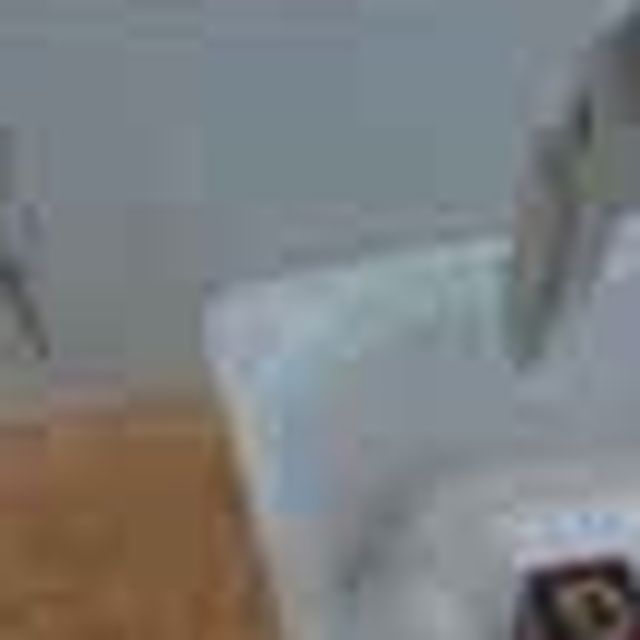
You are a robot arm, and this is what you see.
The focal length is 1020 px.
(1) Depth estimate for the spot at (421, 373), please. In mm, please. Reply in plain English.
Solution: Close to 355 mm.
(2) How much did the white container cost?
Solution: Can't tell from the photo.
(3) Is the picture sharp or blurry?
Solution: Blurry and low in detail.
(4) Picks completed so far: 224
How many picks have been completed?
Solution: 224 picks.
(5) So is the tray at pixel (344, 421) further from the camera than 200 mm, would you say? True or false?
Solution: True
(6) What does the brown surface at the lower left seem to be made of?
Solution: It looks like cork or a similar speckled brown board.
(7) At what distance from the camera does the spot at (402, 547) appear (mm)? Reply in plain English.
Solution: Maybe 372 mm.
